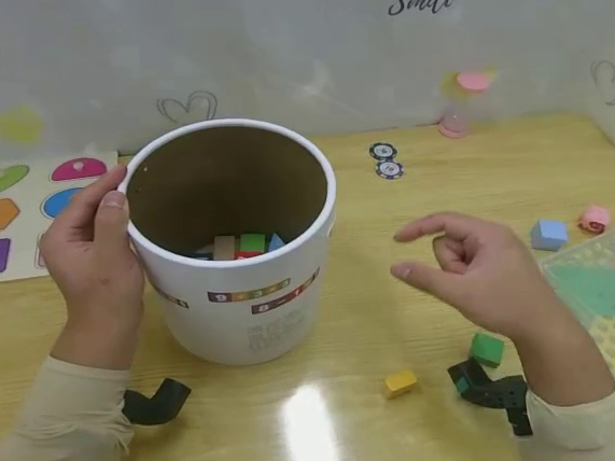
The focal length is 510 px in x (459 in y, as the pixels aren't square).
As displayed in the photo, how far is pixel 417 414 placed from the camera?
518 mm

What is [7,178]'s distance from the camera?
2.225ft

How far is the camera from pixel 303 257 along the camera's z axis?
0.415m

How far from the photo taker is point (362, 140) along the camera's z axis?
0.761 m

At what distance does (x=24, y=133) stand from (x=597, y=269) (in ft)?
2.442

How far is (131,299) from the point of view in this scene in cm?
39.2

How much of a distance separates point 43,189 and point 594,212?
718mm

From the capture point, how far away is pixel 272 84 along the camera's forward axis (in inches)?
25.85

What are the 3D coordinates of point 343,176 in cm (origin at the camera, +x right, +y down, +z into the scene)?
(5.0, -8.2, 70.9)

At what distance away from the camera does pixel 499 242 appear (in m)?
0.392

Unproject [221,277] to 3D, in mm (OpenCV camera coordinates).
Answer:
(-65, 39, 381)

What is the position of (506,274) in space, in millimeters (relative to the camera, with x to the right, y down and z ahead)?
(143, 35, 374)

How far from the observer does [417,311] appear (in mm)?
569

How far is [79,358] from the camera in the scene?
1.261 ft

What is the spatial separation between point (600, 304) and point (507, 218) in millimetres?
151
